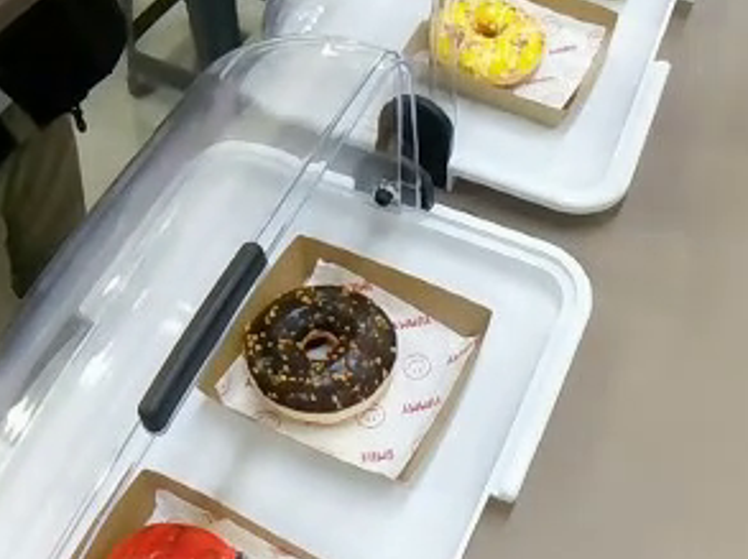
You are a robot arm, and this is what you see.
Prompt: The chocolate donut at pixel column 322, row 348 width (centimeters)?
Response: My estimate is 9.1 centimeters.

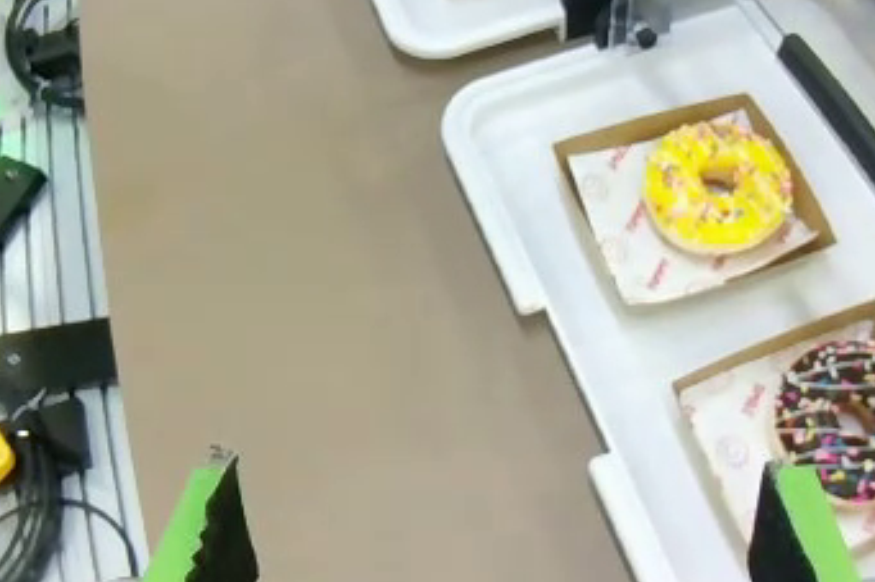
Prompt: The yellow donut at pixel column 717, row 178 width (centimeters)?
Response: My estimate is 9.2 centimeters.

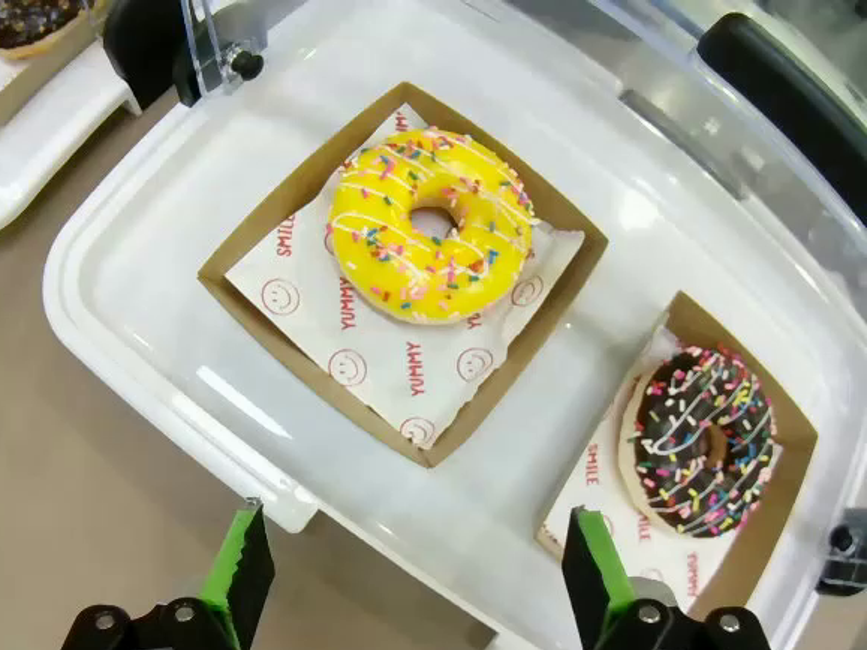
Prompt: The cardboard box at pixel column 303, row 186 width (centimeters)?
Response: My estimate is 13.5 centimeters.

